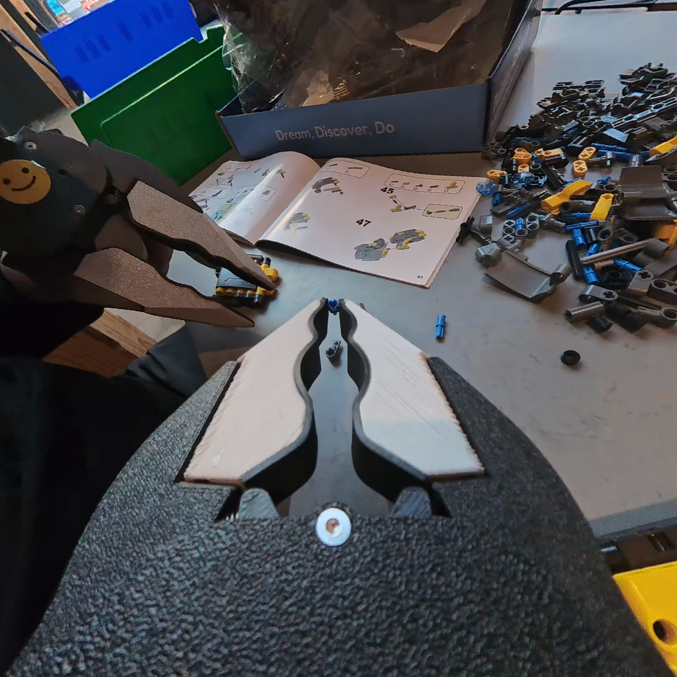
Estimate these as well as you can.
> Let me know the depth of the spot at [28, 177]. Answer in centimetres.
The camera is 16.3 centimetres from the spot at [28, 177].
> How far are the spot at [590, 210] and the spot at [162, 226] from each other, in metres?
Looks like 0.277 metres.
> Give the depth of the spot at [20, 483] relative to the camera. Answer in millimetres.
Approximately 160 millimetres.
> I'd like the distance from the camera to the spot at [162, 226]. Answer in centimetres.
Maybe 18.3 centimetres.
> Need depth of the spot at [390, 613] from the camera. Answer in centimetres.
Somewhere near 4.3 centimetres.
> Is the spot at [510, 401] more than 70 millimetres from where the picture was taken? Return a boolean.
True
